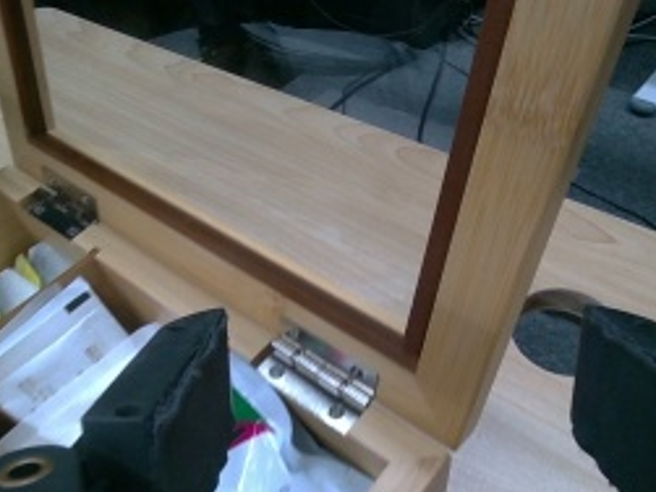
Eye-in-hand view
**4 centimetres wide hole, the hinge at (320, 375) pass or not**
yes

